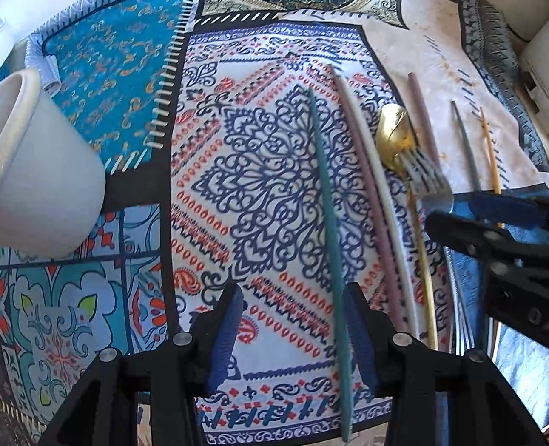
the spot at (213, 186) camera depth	15 centimeters
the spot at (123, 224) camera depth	14 centimeters
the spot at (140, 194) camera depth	15 centimeters
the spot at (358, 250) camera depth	14 centimeters
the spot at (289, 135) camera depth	16 centimeters
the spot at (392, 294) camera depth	13 centimeters
